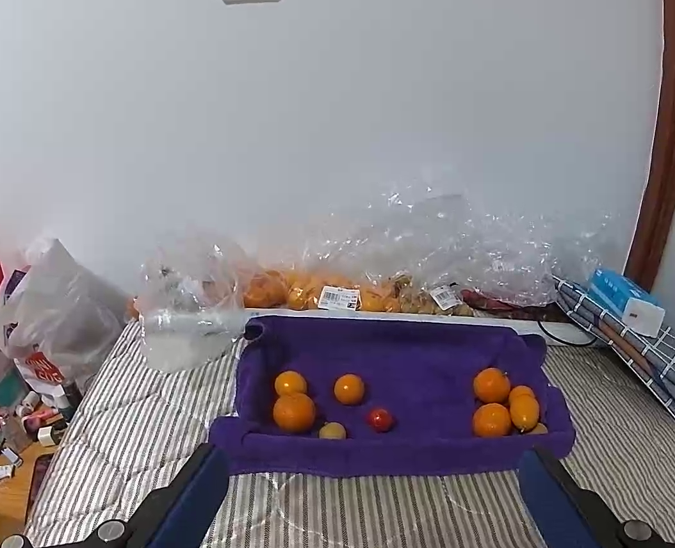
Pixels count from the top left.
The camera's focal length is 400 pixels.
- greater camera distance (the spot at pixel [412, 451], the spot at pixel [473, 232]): The spot at pixel [473, 232]
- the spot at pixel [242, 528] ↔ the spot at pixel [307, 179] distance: 49.7 cm
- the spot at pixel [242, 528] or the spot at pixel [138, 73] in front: The spot at pixel [242, 528]
